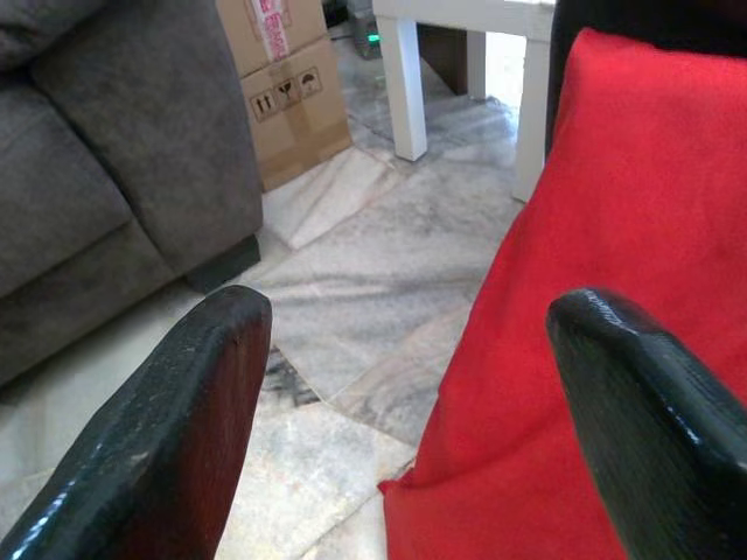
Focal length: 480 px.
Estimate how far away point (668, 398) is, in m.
0.06
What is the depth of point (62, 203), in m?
0.57
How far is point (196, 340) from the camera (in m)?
0.07
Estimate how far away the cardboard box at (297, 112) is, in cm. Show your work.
Real size ≈ 22.3 cm
Edge pixels: (286, 59), (309, 168)
Size in the image = √((309 - 286)² + (168 - 59)²) = 111 px
Distance = focal length · real size / size in the image = 480 · 22.3 / 111 = 96.4 cm
